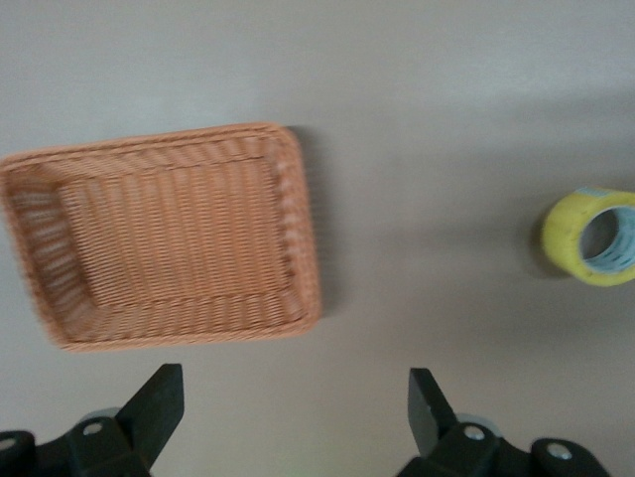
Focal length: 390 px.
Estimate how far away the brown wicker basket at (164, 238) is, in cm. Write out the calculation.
Actual span ≈ 34.4 cm
Opposite edges: (21, 259), (309, 224)
Span in the image = sqrt((309 - 21)^2 + (259 - 224)^2) = 290 px
Distance = focal length * actual span / span in the image = 390 * 34.4 / 290 = 46.3 cm
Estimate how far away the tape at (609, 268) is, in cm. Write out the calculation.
Actual span ≈ 11.0 cm
Opposite edges: (588, 188), (588, 282)
Span in the image = 282 - 188 = 94 px
Distance = focal length * actual span / span in the image = 390 * 11.0 / 94 = 45.6 cm
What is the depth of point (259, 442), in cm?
58.1
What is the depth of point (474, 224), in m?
0.482
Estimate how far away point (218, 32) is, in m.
0.435
